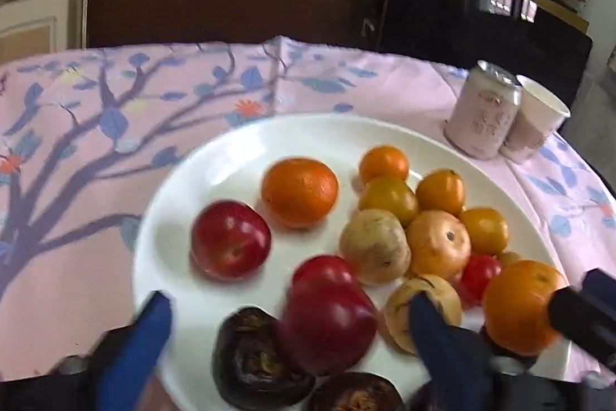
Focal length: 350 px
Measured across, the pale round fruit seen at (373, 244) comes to 3.4 cm.
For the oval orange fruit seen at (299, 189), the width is 4.2 cm.
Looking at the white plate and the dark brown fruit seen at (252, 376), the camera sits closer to the dark brown fruit.
